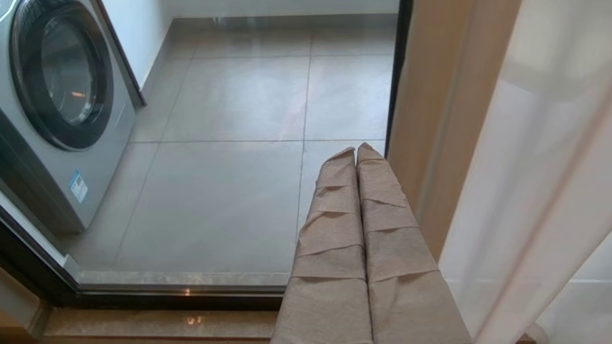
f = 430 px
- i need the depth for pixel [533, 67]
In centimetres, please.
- About 40.7 centimetres.
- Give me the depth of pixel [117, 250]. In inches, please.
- The camera is 57.0 inches from pixel [117, 250].
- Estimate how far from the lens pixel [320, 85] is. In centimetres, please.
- Its depth is about 190.6 centimetres.
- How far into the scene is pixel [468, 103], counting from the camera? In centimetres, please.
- 41.8 centimetres from the camera.
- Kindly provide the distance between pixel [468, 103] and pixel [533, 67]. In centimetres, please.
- I'd say 6.9 centimetres.
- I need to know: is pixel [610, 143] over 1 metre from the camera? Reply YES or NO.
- NO
